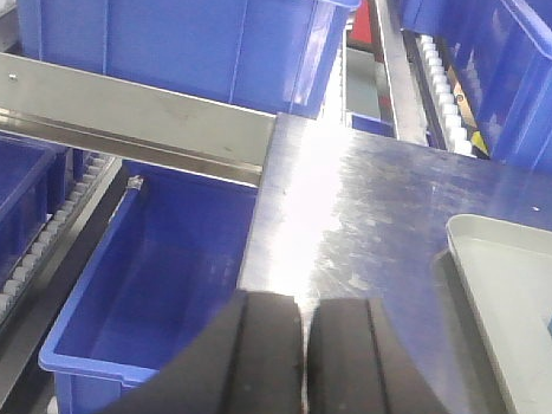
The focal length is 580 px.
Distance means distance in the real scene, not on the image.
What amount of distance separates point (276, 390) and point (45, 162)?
1097 mm

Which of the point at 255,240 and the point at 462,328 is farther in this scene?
the point at 255,240

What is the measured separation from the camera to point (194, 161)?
65.3cm

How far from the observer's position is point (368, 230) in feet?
1.378

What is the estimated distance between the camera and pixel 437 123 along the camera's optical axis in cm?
76.2

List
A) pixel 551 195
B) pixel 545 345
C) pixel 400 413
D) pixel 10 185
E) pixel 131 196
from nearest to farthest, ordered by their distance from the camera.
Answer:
pixel 400 413 → pixel 545 345 → pixel 551 195 → pixel 131 196 → pixel 10 185

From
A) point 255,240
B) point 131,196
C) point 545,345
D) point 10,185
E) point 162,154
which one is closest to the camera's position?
point 545,345

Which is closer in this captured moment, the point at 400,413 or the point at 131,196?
the point at 400,413

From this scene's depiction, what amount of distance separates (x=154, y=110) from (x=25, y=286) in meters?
0.587

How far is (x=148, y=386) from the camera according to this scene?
0.266ft

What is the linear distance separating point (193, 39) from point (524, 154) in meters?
0.365

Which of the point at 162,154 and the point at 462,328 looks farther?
the point at 162,154

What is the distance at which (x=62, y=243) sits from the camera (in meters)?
1.161

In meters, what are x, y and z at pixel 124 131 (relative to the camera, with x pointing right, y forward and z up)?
(-0.161, 0.632, 0.080)

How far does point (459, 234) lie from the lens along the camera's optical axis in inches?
16.81

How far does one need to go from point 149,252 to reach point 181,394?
1092 millimetres

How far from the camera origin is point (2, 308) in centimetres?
99.3

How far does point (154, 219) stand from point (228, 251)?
156 millimetres

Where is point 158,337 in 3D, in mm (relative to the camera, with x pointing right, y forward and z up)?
(-190, 970, -214)

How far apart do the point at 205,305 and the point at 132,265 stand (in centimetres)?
15.7

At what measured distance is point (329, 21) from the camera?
0.558 m

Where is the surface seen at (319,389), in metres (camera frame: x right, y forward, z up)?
(0.007, 0.088, -0.027)

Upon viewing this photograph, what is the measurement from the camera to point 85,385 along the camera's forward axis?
0.774m
